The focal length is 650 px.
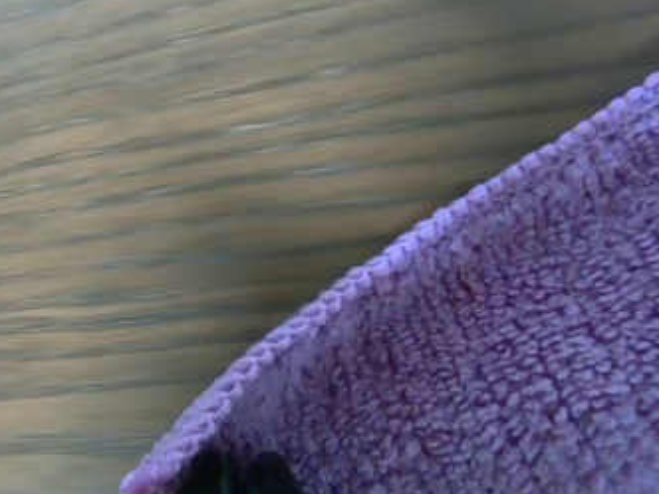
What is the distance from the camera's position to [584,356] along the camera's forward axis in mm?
92

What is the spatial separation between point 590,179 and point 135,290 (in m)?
0.072

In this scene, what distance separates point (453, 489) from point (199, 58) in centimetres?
8.2

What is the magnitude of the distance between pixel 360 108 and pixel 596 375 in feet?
0.173

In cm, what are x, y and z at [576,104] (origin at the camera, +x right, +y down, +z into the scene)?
(3.6, -2.1, 10.2)

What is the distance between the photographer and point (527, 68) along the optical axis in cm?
10.5

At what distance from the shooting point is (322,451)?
0.312ft

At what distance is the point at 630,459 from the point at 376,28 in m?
0.074

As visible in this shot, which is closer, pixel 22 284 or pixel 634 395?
pixel 634 395

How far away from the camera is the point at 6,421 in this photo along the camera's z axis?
0.108m

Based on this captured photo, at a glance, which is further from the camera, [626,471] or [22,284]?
[22,284]

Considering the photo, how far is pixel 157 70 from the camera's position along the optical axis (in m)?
0.115

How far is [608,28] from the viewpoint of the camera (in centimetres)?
10.4

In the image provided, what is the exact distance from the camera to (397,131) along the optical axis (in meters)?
0.106

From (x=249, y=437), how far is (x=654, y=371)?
5.5 centimetres

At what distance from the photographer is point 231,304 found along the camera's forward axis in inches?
4.14

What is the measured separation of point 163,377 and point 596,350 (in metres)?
0.065

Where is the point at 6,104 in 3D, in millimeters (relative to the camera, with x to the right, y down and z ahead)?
(-64, -28, 120)

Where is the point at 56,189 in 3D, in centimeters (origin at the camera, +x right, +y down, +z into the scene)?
(-5.1, -1.1, 11.4)

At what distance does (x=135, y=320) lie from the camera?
0.107 metres
